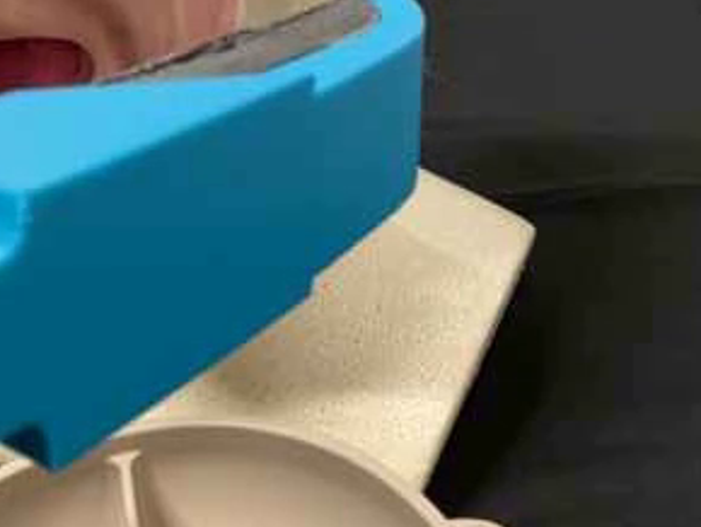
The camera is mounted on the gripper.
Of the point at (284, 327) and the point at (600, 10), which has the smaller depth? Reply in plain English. Comparing the point at (284, 327) with the point at (600, 10), the nearer to the camera is the point at (284, 327).
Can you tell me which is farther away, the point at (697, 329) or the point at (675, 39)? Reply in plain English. As for the point at (697, 329) and the point at (675, 39), the farther away is the point at (675, 39).
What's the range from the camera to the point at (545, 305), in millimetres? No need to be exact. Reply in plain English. The estimated depth of the point at (545, 305) from the camera is 447 mm.
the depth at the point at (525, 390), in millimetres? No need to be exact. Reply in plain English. Seen from the camera, the point at (525, 390) lies at a depth of 410 mm.
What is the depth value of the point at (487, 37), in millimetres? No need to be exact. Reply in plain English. From the viewpoint of this photo, the point at (487, 37) is 658 mm away.
